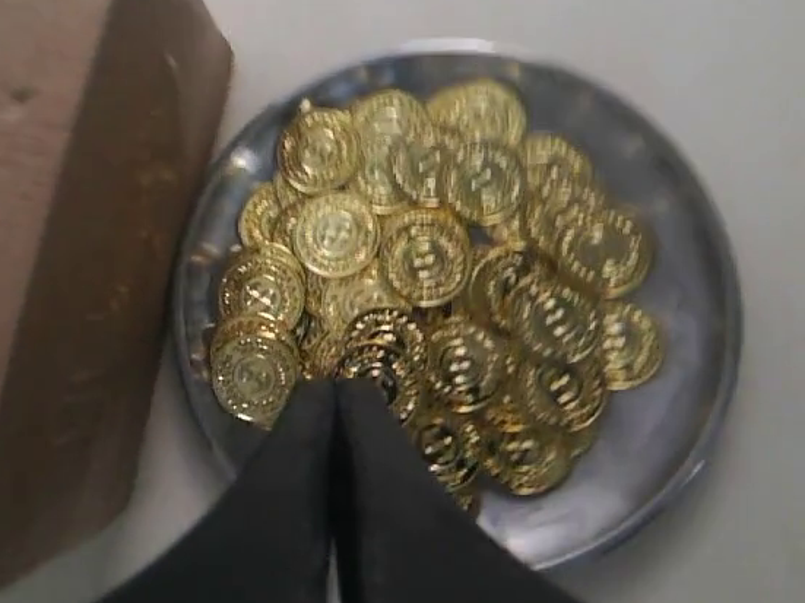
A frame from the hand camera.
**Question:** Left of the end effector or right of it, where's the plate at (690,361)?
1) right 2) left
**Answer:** 1

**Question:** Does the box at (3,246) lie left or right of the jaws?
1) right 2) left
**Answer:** 2

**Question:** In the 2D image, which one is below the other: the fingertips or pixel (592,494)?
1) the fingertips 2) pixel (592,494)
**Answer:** 2

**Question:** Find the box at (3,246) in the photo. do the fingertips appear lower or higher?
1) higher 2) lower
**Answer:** 2

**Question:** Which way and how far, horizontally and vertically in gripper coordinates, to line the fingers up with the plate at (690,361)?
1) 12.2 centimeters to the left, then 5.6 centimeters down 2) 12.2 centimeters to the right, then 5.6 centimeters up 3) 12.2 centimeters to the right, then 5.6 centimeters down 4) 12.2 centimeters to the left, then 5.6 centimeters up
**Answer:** 3

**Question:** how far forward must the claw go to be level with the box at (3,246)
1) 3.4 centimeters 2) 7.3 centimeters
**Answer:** 2

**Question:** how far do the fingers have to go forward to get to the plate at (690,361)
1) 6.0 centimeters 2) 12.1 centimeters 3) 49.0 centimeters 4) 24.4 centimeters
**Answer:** 2

